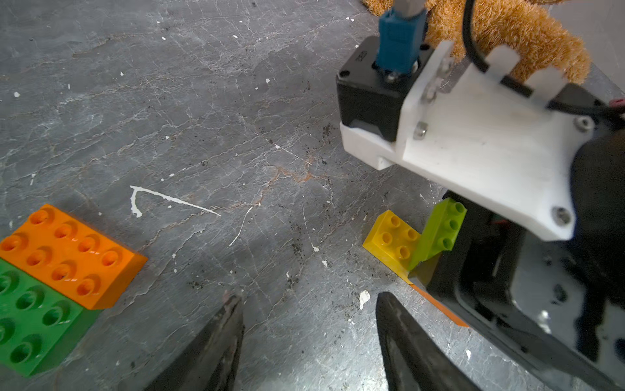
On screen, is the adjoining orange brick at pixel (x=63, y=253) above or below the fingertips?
Above
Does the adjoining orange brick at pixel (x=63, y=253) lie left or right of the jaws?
Left
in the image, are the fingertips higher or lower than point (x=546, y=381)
Higher
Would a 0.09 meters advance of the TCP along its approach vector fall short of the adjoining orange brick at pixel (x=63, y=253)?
No
